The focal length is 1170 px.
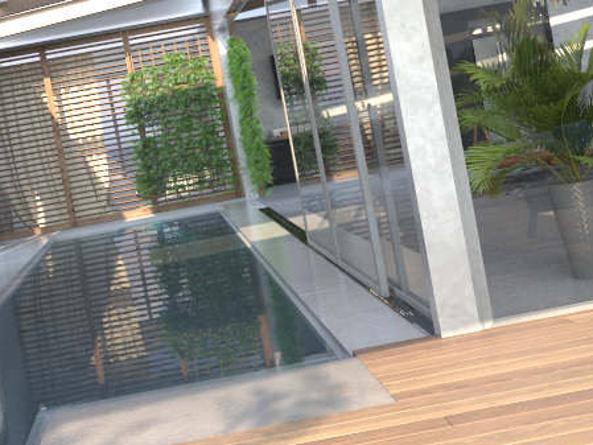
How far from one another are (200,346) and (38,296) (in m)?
4.38

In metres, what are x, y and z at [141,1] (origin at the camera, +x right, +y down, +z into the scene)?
(-2.55, -3.65, 19.10)

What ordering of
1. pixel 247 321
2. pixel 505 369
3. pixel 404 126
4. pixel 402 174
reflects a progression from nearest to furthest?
pixel 505 369 < pixel 404 126 < pixel 402 174 < pixel 247 321

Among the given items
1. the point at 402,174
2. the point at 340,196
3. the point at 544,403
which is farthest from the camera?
the point at 340,196

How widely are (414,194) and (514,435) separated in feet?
6.59

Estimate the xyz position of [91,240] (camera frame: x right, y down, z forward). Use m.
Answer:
(-2.95, 0.27, 16.79)

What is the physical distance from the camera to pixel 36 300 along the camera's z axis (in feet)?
36.7

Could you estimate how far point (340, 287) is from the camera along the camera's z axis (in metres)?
8.55

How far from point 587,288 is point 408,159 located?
1.16 metres

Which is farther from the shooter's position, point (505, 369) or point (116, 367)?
point (116, 367)

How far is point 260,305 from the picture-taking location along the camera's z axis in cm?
869

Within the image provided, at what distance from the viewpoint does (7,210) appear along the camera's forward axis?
2058 cm

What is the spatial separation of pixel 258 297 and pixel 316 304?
1.16 m

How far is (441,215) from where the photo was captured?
242 inches

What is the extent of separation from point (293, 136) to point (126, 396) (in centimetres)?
493

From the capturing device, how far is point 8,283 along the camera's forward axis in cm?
1249

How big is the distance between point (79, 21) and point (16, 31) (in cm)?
165

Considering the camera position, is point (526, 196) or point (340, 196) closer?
point (526, 196)

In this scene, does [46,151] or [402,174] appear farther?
[46,151]

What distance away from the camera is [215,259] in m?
12.0

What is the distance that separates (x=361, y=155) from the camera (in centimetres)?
769

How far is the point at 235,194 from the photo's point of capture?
19.6 metres

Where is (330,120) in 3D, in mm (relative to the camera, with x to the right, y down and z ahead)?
(247, -741, 8542)
